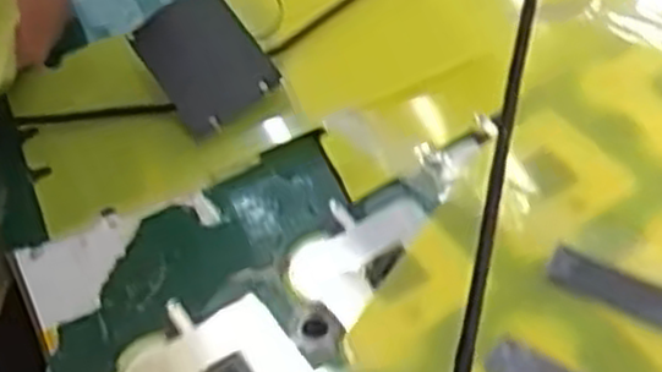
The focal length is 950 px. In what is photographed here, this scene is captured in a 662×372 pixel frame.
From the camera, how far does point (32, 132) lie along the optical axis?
56.3 cm

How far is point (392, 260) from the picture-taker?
335mm

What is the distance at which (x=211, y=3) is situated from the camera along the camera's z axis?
0.549m

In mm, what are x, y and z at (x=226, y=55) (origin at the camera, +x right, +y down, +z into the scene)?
(-59, -74, 543)

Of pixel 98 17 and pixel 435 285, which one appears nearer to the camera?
pixel 435 285

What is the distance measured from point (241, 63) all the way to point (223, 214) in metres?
0.087

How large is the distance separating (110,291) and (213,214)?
0.232 ft

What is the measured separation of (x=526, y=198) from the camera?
0.344m

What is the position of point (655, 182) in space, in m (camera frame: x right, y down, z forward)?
(0.118, -0.001, 0.347)

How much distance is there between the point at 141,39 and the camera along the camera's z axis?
553mm

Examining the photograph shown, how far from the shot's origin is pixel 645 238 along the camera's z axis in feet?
1.088

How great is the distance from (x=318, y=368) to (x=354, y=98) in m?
0.273

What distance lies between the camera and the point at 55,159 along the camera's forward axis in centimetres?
55.5

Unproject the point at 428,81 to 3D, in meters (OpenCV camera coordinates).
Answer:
(0.057, -0.060, 0.553)

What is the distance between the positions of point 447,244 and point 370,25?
0.888 feet

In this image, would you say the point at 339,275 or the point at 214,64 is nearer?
the point at 339,275

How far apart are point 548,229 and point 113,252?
0.871ft

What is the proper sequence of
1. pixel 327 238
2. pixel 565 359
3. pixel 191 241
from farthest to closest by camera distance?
pixel 191 241, pixel 327 238, pixel 565 359

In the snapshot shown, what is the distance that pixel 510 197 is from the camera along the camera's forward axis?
343mm

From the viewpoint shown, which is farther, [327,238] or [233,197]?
[233,197]

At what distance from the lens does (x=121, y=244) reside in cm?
51.9

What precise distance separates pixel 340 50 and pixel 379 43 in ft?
0.079

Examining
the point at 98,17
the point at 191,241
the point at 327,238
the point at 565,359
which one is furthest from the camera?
the point at 98,17
